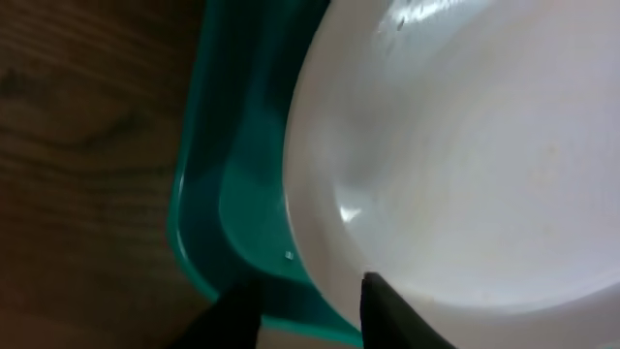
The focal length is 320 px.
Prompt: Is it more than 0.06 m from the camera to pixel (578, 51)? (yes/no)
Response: Yes.

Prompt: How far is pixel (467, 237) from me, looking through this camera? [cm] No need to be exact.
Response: Around 12 cm.

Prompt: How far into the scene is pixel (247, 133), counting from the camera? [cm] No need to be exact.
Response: Around 11 cm.

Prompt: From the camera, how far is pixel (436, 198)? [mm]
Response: Around 114 mm.

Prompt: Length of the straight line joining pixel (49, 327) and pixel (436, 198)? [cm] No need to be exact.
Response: Around 19 cm.

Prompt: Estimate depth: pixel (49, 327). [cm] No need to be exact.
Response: Around 15 cm.

